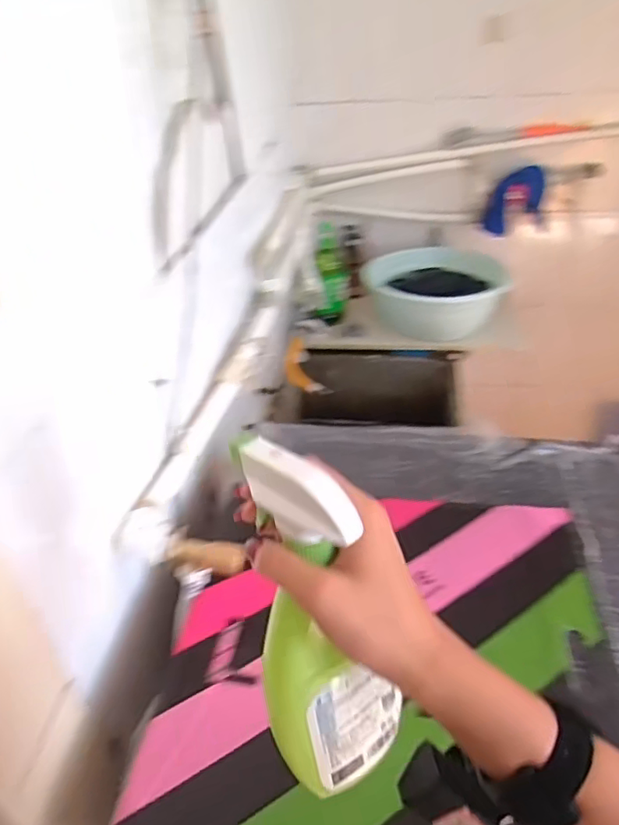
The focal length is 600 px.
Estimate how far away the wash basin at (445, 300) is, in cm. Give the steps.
Edge pixels: (361, 280), (510, 280)
Physical size ≈ 40.0 cm
Apparent size = 510 - 361 = 149 px
Distance from the camera = focal length · physical size / apparent size = 600 · 40.0 / 149 = 161.1 cm
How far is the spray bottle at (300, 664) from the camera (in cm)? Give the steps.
Edge pixels: (257, 436), (330, 797)
Physical size ≈ 21.2 cm
Apparent size = √((330 - 257)² + (797 - 436)²) = 368 px
Distance from the camera = focal length · physical size / apparent size = 600 · 21.2 / 368 = 34.6 cm
